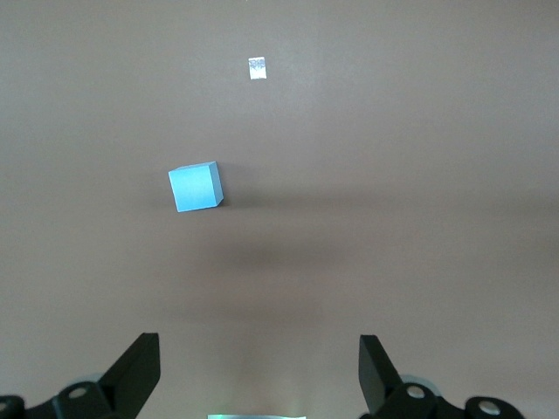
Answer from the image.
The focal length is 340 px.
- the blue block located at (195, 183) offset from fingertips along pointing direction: 332 mm
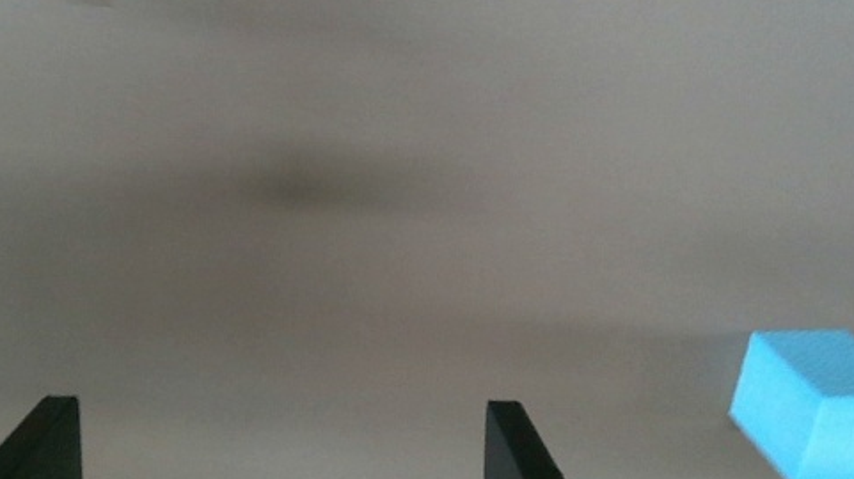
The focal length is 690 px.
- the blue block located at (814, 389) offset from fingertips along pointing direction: 193 mm
